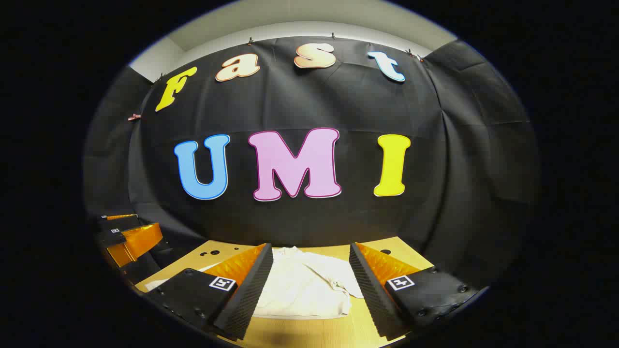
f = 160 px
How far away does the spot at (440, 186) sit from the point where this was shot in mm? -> 675 millimeters
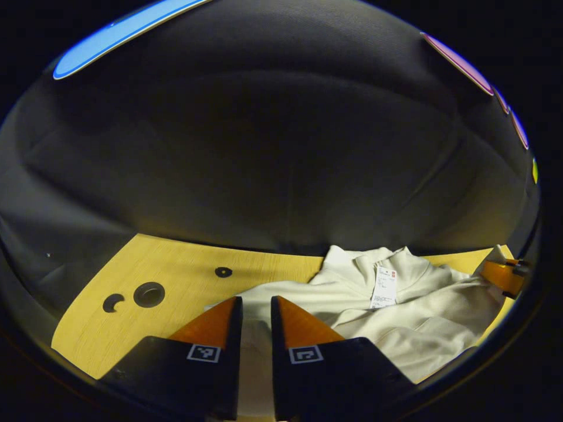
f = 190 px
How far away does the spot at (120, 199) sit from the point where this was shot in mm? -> 194 millimeters
